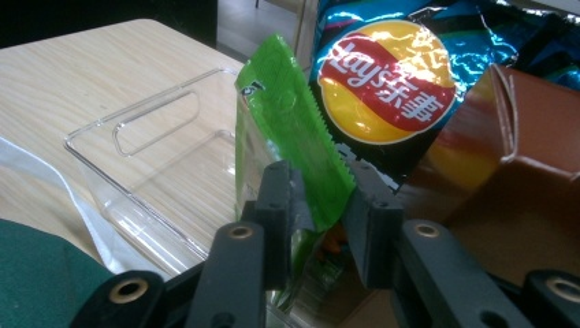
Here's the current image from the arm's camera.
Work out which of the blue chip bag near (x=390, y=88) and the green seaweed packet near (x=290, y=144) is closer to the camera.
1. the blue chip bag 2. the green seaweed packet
2. the green seaweed packet
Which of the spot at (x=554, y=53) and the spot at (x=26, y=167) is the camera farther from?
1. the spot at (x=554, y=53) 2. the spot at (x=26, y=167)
2. the spot at (x=26, y=167)
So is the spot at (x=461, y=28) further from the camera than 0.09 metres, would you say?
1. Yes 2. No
1. Yes
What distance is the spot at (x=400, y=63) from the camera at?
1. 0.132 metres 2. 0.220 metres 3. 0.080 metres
1. 0.132 metres
